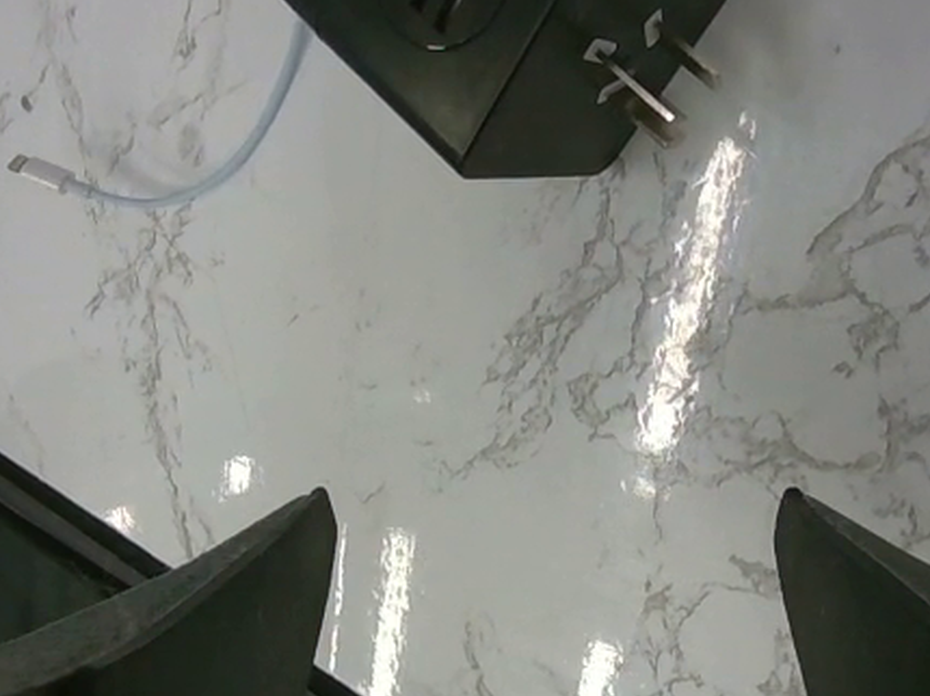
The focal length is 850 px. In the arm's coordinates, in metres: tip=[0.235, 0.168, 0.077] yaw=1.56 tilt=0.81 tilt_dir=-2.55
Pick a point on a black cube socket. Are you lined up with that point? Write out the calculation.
Black cube socket: at (520, 14)
Where the gripper would land if lowered vertically: (697, 430)
Offset right in the image ~ -0.008 m
Offset up in the image ~ 0.084 m
Image right, in the arm's axes = (cos(yaw), sin(yaw)) = (cos(1.56), sin(1.56)) = (0.011, 1.000)
Image up, in the arm's axes = (-sin(yaw), cos(yaw)) = (-1.000, 0.011)
Move = offset right * image right + offset up * image up = -0.008 * (0.011, 1.000) + 0.084 * (-1.000, 0.011) = (-0.084, -0.007) m
Goal = tip + move = (0.235, 0.168) + (-0.084, -0.007) = (0.151, 0.161) m
Length of the move = sqrt((-0.084)**2 + (-0.007)**2) = 0.084 m
Lined up (within 0.02 m)? 0.084 >= 0.02, so no
